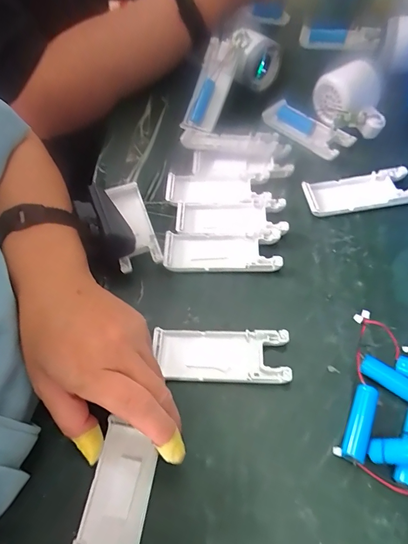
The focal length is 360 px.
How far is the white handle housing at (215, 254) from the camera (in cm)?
33.1
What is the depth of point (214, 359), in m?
0.276
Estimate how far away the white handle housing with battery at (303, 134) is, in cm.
41.6
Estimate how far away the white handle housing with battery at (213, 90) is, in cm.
42.8
